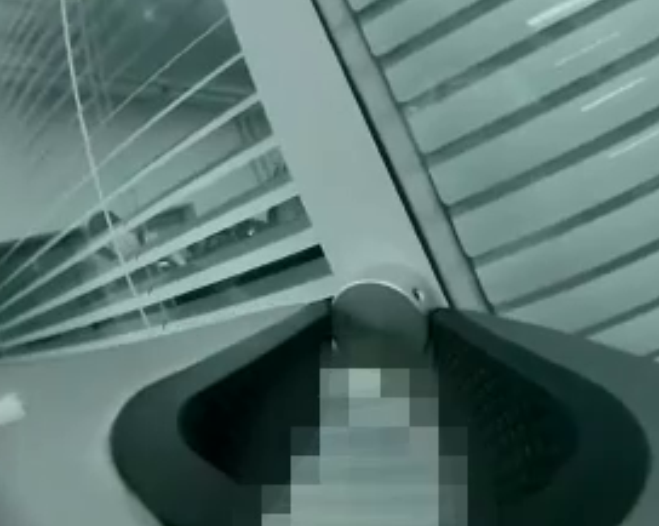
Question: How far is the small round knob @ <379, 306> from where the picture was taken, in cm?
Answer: roughly 11.4 cm

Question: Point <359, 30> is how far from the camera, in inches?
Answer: roughly 5.1 in

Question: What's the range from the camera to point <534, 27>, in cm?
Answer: roughly 10.3 cm

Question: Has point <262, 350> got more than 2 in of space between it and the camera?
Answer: yes

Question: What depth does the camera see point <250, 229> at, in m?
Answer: roughly 0.199 m

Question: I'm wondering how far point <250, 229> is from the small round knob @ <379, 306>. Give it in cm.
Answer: roughly 10.7 cm

